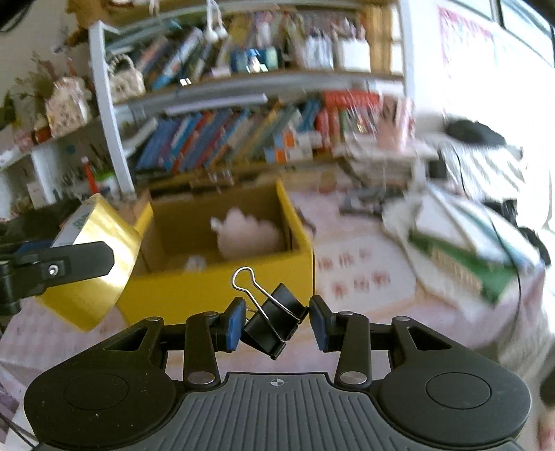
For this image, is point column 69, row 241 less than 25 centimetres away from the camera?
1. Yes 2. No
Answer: 1
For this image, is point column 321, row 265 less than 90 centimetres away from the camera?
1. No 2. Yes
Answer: 2
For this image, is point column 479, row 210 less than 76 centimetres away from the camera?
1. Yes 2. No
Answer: 1
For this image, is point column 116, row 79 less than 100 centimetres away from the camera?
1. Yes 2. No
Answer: 1
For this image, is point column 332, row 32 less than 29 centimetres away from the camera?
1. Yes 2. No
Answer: 2
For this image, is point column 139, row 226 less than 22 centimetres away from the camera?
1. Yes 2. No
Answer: 2
